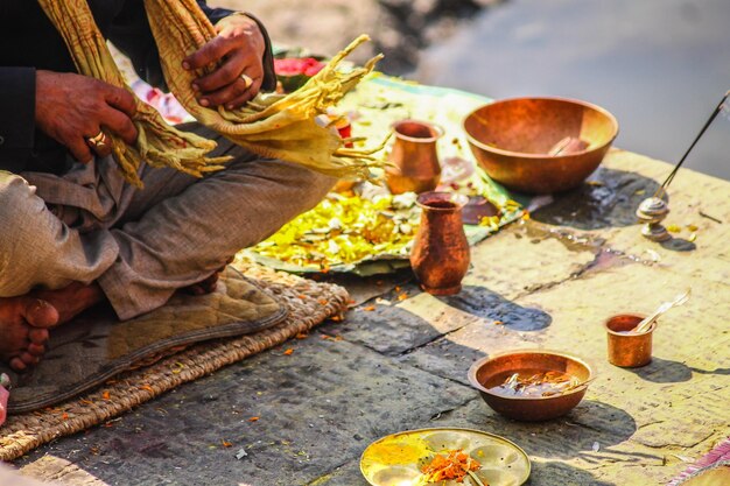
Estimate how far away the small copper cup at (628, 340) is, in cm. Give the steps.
Opposite edges: (630, 313), (630, 368)
Real size ≈ 18.1 cm
Size in the image = 368 - 313 = 55 px
Focal length ≈ 2190 px
Distance from the camera = focal length · real size / size in the image = 2190 · 18.1 / 55 = 720.7 cm
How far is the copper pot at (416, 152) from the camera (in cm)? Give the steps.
Opposite edges: (416, 119), (417, 194)
Real size ≈ 34.1 cm
Size in the image = √((417 - 416)² + (194 - 119)²) = 75 px
Distance from the camera = focal length · real size / size in the image = 2190 · 34.1 / 75 = 995.7 cm
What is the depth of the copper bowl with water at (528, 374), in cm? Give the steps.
Opposite edges: (467, 377), (592, 377)
Real size ≈ 38.2 cm
Size in the image = 592 - 467 = 125 px
Distance from the camera = focal length · real size / size in the image = 2190 · 38.2 / 125 = 669.3 cm
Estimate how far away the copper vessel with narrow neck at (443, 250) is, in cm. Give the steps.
Opposite edges: (449, 192), (434, 295)
Real size ≈ 39.7 cm
Size in the image = √((449 - 434)² + (295 - 192)²) = 104 px
Distance from the camera = focal length · real size / size in the image = 2190 · 39.7 / 104 = 836.0 cm
